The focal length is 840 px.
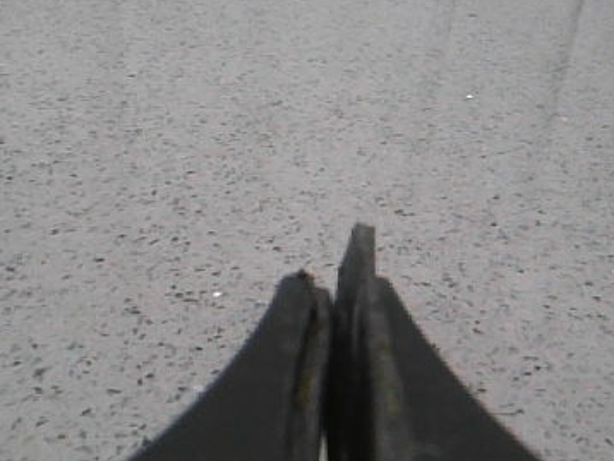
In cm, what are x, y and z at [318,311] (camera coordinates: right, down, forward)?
(0.2, 1.1, 11.4)

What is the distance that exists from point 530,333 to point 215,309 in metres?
0.091

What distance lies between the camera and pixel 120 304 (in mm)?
244

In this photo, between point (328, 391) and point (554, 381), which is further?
point (554, 381)

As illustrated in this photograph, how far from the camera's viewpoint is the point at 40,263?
258 mm

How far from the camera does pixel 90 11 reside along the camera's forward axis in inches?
17.80

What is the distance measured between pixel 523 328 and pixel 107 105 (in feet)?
0.652

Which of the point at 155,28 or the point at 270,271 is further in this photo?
the point at 155,28

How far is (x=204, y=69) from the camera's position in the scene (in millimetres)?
397

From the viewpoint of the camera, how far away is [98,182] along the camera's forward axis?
0.299 meters

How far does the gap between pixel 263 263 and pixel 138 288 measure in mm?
39

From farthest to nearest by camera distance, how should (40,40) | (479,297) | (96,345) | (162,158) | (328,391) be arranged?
(40,40) → (162,158) → (479,297) → (96,345) → (328,391)

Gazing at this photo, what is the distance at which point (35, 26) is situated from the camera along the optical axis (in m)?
0.425

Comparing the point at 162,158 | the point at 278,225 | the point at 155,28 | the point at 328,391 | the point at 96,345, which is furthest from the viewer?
the point at 155,28

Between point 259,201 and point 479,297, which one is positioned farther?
point 259,201

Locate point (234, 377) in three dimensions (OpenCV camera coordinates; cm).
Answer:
(-0.8, 1.5, 9.1)

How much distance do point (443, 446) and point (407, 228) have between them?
215 mm

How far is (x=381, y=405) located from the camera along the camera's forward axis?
0.086 meters

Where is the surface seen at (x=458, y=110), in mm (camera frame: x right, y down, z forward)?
(69, -55, 378)

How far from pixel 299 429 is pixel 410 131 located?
283mm

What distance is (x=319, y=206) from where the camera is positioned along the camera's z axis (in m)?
0.297

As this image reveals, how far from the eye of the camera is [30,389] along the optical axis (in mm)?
214

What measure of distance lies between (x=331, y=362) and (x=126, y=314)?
13.7cm
